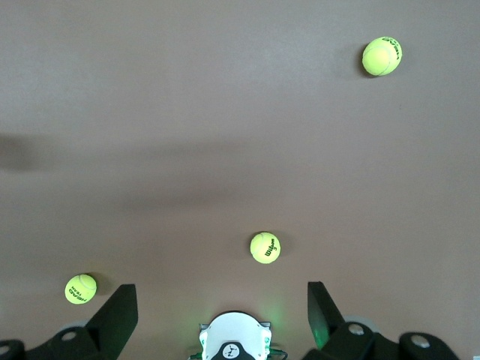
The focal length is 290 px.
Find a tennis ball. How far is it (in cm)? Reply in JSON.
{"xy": [382, 54], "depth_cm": 51.7}
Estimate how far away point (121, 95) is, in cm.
60.5
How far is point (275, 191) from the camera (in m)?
0.66
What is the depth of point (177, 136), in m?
0.63
